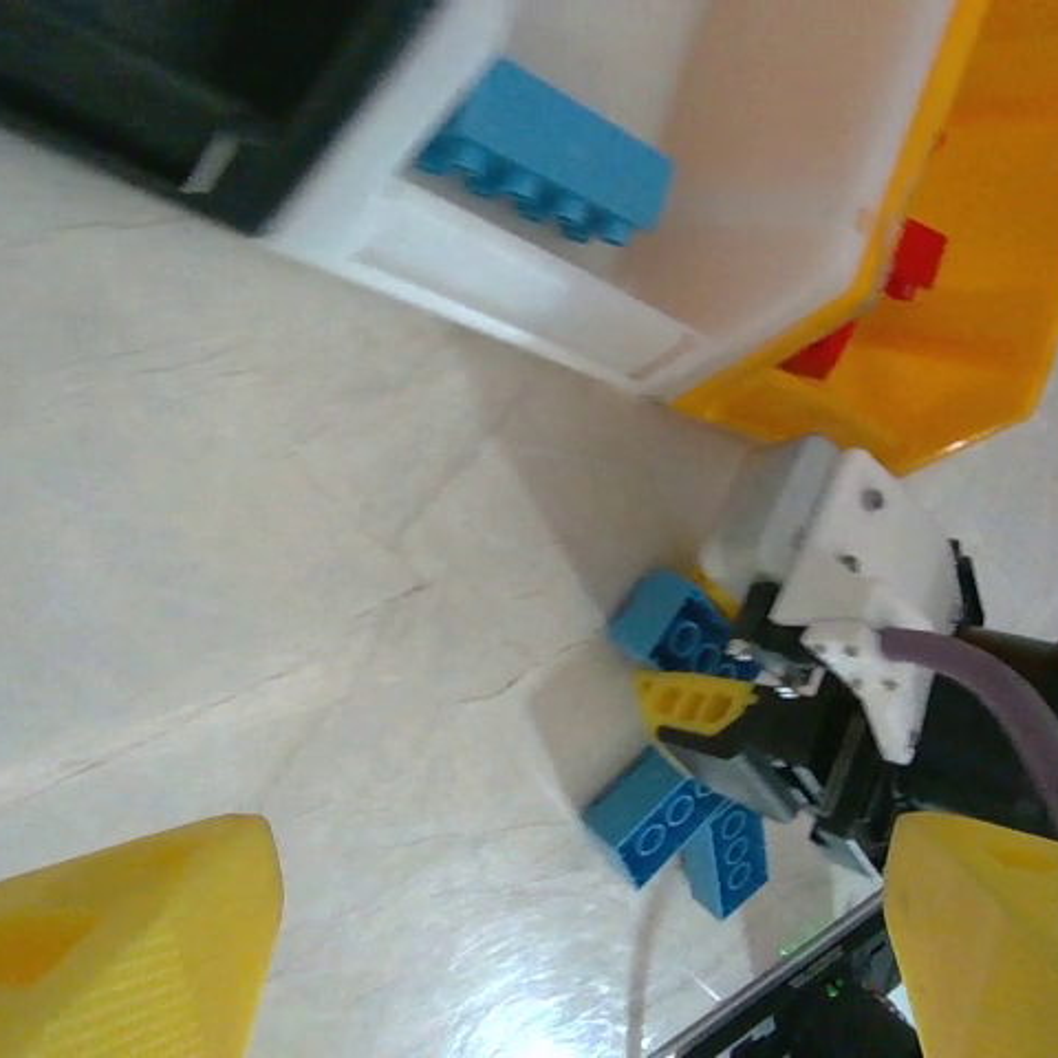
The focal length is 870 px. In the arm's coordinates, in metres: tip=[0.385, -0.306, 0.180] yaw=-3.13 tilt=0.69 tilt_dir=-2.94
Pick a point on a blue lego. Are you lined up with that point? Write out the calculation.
Blue lego: at (545, 150)
Where the gripper would land if it went straight down: (171, 515)
Gap right in the image ≈ 0.084 m
Gap up in the image ≈ 0.082 m
Image right, in the arm's axes = (cos(yaw), sin(yaw)) = (cos(-3.13), sin(-3.13)) = (-1.000, -0.012)
Image up, in the arm's axes = (-sin(yaw), cos(yaw)) = (0.012, -1.000)
Move = gap right × image right + gap up × image up = 0.084 × (-1.000, -0.012) + 0.082 × (0.012, -1.000) = (-0.083, -0.083) m
Goal = tip + move = (0.385, -0.306) + (-0.083, -0.083) = (0.302, -0.389) m
Length of the move = √((-0.083)² + (-0.083)²) = 0.117 m
Lined up (within 0.02 m)? 0.117 ≥ 0.02, so no
